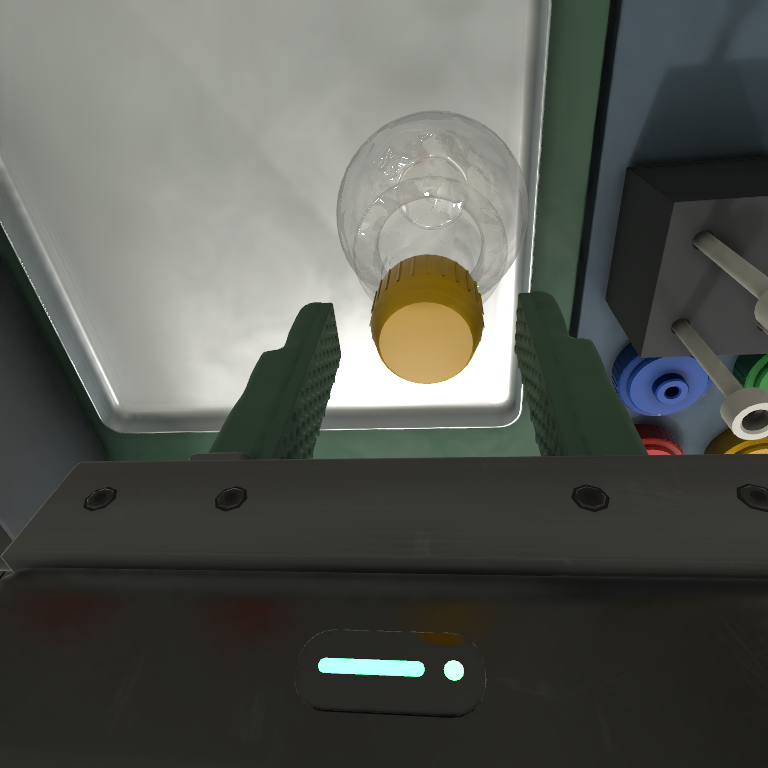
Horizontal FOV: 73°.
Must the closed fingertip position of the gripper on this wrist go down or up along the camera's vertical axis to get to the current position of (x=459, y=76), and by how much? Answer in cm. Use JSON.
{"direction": "up", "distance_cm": 13.8}

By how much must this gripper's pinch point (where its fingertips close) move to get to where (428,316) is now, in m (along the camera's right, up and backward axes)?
(0.000, 0.001, 0.014)

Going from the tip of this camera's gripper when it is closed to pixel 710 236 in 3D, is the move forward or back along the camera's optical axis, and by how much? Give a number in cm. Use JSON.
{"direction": "forward", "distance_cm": 6.3}

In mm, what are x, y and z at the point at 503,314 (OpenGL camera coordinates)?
(78, 45, -333)

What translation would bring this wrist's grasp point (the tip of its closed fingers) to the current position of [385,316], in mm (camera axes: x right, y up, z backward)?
(-13, 1, 11)

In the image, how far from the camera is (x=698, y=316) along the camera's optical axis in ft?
0.828

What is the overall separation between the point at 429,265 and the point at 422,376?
3.4cm

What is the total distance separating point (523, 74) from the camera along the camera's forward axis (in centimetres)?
25.8

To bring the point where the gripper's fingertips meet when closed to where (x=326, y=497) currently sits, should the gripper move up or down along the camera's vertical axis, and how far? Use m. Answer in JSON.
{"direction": "down", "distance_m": 0.035}

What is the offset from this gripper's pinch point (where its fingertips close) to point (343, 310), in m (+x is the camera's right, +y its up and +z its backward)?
(-0.040, 0.030, -0.179)

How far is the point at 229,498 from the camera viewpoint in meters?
0.075

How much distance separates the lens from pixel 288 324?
351 mm

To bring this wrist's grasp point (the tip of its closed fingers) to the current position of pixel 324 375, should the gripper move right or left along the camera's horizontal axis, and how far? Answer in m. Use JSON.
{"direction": "left", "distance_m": 0.030}

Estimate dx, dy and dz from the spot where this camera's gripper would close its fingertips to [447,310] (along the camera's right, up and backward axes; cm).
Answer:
(0.5, 0.3, 1.5)

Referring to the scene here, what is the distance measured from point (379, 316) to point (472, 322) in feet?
0.091

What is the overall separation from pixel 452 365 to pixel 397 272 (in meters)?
0.034

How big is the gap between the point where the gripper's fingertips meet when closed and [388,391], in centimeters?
21.5

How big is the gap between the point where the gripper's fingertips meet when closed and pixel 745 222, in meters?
0.168

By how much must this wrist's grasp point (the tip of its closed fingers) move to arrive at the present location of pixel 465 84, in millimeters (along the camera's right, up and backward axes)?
(29, 134, -100)

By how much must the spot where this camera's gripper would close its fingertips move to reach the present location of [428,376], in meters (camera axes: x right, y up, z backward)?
(0.001, -0.016, 0.002)
